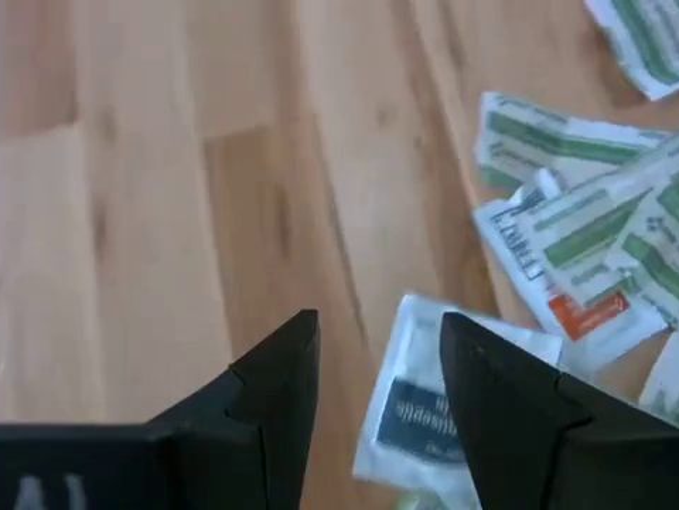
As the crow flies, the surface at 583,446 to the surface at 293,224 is 11.7 centimeters.
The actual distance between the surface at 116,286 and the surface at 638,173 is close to 17.9 centimeters.
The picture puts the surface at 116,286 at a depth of 15.7 centimeters.
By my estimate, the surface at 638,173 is 14.8 centimeters from the camera.
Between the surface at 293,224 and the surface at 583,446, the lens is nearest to the surface at 583,446.
